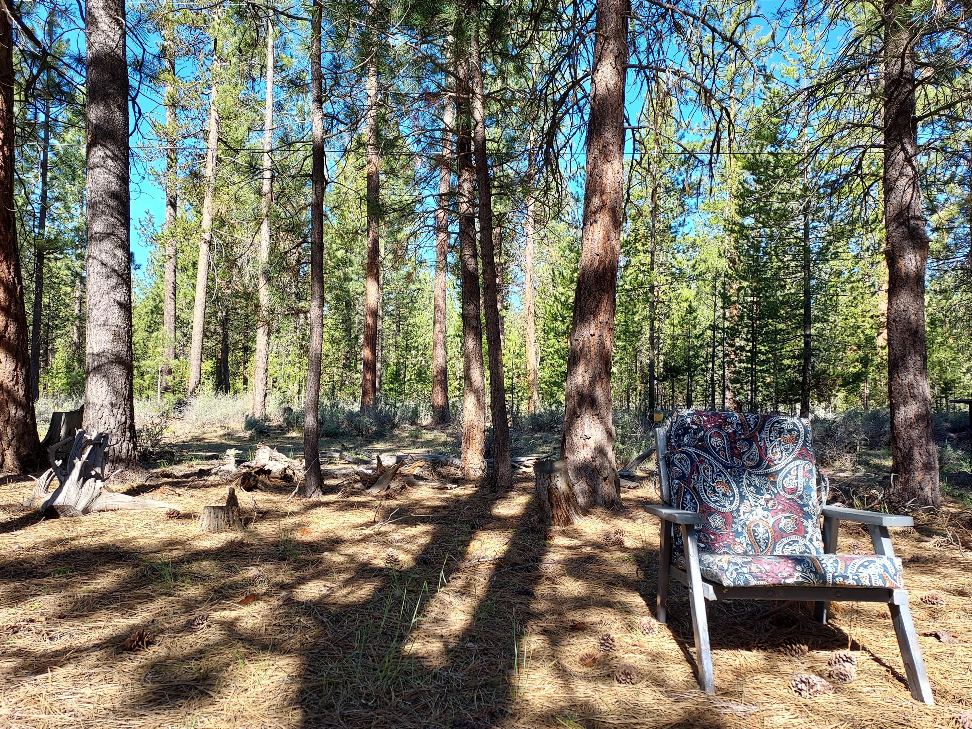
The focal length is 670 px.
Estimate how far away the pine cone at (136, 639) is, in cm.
253.8
